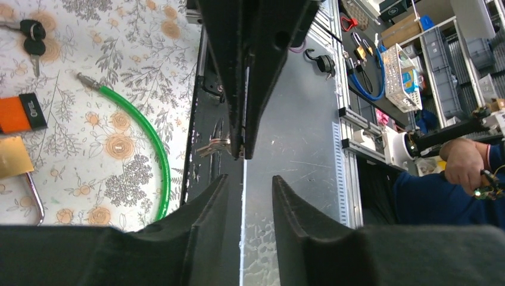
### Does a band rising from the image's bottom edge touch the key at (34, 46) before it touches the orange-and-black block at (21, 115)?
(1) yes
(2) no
2

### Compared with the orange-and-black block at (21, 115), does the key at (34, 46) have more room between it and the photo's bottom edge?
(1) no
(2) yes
2

